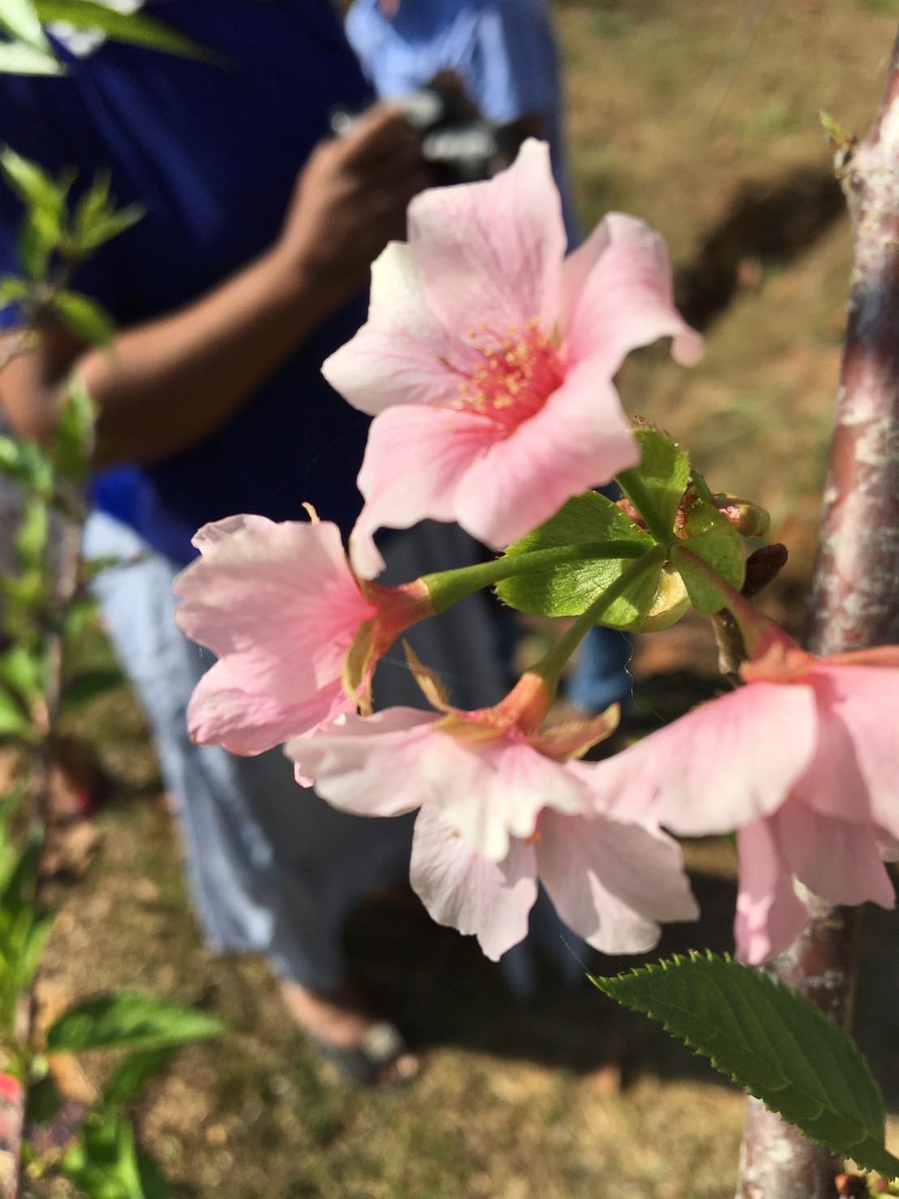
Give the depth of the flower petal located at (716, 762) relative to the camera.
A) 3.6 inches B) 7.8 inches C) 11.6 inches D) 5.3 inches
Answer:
D)
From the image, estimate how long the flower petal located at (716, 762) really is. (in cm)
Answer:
1.8 centimeters
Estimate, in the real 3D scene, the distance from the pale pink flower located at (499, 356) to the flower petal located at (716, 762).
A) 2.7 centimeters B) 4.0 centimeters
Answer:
B)
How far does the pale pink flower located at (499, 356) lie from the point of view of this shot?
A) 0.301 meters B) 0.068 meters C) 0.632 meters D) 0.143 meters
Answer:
D)
